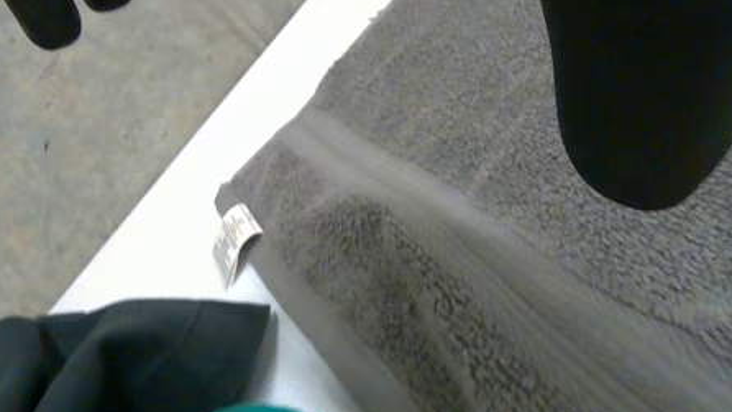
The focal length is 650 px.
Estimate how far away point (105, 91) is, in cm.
59.5
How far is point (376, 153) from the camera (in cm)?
36.0
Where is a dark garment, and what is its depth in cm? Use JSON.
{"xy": [64, 406], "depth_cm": 21.4}
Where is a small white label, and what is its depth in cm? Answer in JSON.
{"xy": [233, 240], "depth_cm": 40.6}
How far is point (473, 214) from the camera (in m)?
0.274
